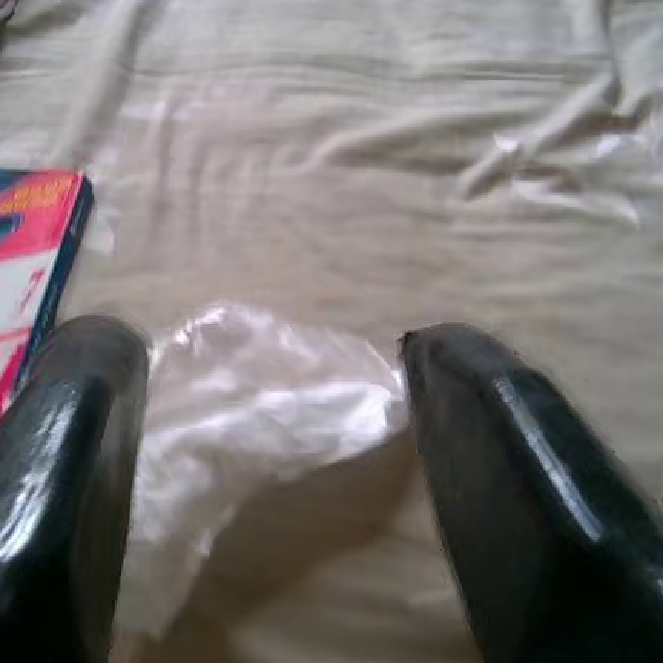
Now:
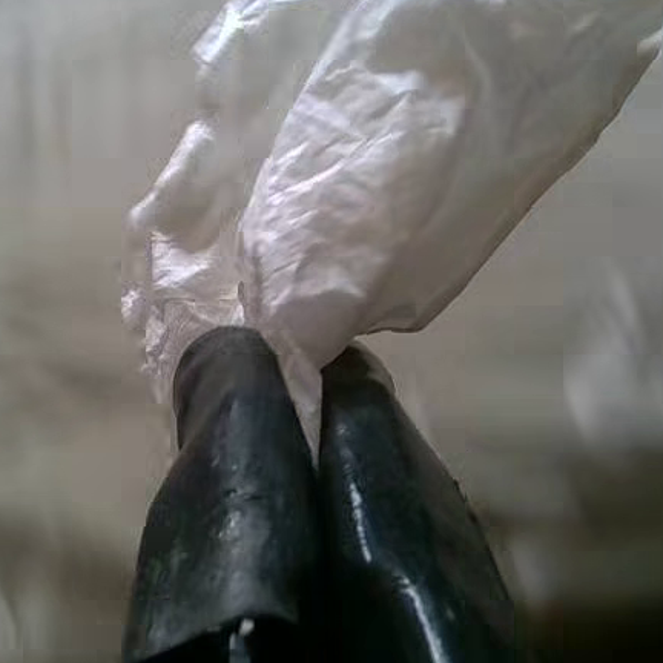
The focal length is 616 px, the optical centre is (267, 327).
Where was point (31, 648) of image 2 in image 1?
out of view
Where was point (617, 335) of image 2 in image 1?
out of view
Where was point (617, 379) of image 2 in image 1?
out of view
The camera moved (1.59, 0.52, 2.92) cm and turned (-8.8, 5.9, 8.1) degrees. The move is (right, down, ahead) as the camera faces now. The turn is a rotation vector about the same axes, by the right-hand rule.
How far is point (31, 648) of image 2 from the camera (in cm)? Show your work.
In image 1: out of view, so can't triangulate
Depth by eye ~ 20.0 cm
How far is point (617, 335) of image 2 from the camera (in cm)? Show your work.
In image 1: out of view, so can't triangulate
Depth by eye ~ 24.2 cm
